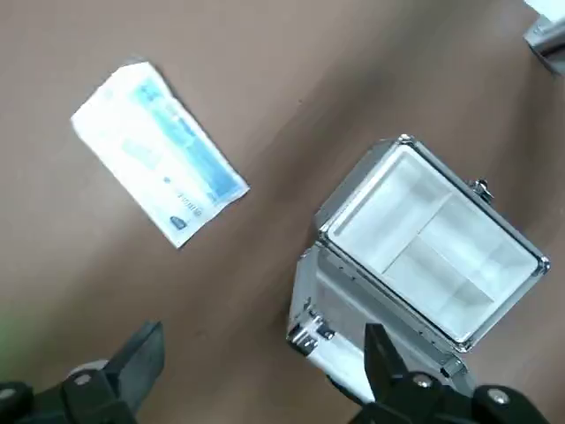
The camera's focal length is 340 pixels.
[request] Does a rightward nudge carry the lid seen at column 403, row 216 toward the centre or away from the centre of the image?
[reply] Away from the centre
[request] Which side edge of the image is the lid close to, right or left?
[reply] Right
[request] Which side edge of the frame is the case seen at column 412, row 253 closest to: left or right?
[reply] Right
